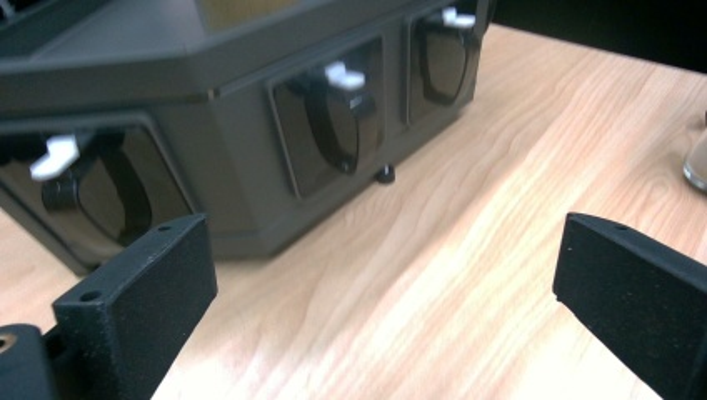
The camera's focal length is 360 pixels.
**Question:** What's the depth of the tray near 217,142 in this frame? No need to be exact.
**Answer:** Somewhere near 17 centimeters.

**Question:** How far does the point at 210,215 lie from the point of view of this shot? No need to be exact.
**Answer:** 21 centimeters from the camera.

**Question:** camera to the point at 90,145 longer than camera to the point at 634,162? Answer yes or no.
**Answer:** No

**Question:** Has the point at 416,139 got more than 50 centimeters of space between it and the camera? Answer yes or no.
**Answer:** No

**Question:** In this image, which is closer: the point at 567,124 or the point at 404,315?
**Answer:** The point at 404,315.

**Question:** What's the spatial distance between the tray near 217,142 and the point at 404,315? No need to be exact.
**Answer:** My estimate is 14 centimeters.

